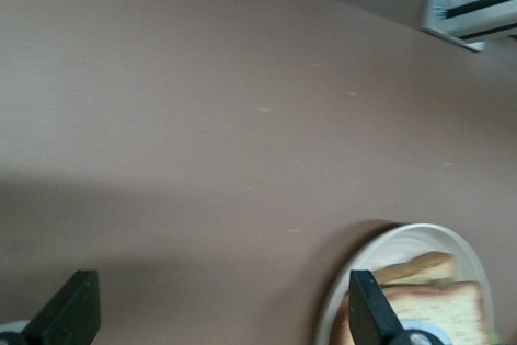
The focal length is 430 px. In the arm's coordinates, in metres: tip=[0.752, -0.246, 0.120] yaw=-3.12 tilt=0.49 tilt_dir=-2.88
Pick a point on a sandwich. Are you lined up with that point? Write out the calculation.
Sandwich: at (435, 292)
Spot straight below the gripper: (147, 219)
Gap right in the picture ~ 0.244 m
Gap up in the picture ~ -0.087 m
Picture right, in the arm's axes = (cos(yaw), sin(yaw)) = (cos(-3.12), sin(-3.12)) = (-1.000, -0.022)
Picture up, in the arm's axes = (-sin(yaw), cos(yaw)) = (0.022, -1.000)
Move = gap right * picture right + gap up * picture up = 0.244 * (-1.000, -0.022) + (-0.087) * (0.022, -1.000) = (-0.246, 0.082) m
New position = tip + move = (0.752, -0.246) + (-0.246, 0.082) = (0.506, -0.164) m
Distance to move = sqrt((-0.246)**2 + 0.082**2) = 0.259 m
Lined up (within 0.02 m)? 0.259 >= 0.02, so no
